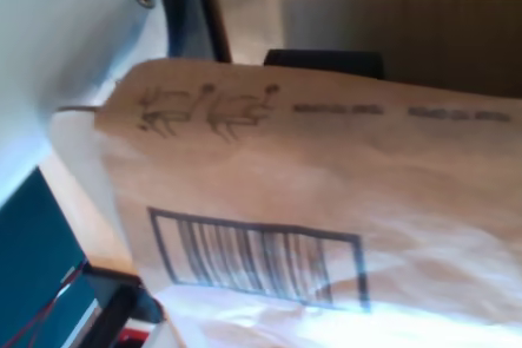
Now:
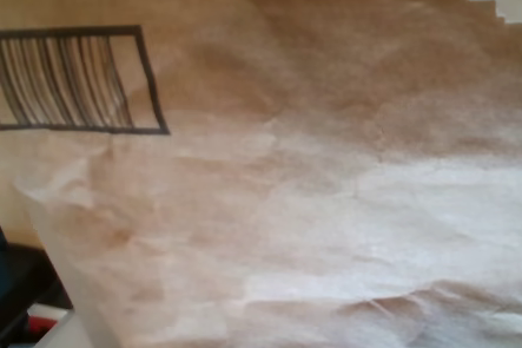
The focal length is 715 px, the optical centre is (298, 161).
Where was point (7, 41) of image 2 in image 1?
[200, 225]
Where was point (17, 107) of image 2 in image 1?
[202, 274]
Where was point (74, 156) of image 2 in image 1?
[252, 305]
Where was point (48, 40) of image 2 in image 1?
[250, 232]
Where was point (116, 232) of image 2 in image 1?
[273, 347]
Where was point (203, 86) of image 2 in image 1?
[422, 290]
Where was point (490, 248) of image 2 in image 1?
out of view
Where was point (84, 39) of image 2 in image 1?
[291, 236]
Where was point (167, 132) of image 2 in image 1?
[369, 313]
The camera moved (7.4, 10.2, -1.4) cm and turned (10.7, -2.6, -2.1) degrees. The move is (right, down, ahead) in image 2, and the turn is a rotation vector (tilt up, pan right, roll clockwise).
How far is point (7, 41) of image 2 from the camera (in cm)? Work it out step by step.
In image 1: (200, 225)
Lens distortion: small
Corrected for the turn = (200, 225) rotated by (-10.7, 2.6, 2.1) degrees = (225, 360)
Shift in y = 360 − 41 = 319 px
Pixels from centre = 360 − 161 = 199 px
Depth = (focal length × move down − pixels from centre × move ahead) ÷ shift = (715 × 10.2 − 199 × (-1.4)) ÷ 319 = (7293 − (-278.6)) ÷ 319 = 7571.6 ÷ 319 = 23.7 cm
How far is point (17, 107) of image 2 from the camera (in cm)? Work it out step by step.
In image 1: (202, 274)
Lens distortion: small
Corrected for the turn = (202, 274) rotated by (-10.7, 2.6, 2.1) degrees = (224, 412)
Shift in y = 412 − 107 = 305 px
Pixels from centre = 412 − 161 = 251 px
Depth = (focal length × move down − pixels from centre × move ahead) ÷ shift = (715 × 10.2 − 251 × (-1.4)) ÷ 305 = (7293 − (-351.4)) ÷ 305 = 7644.4 ÷ 305 = 25.1 cm
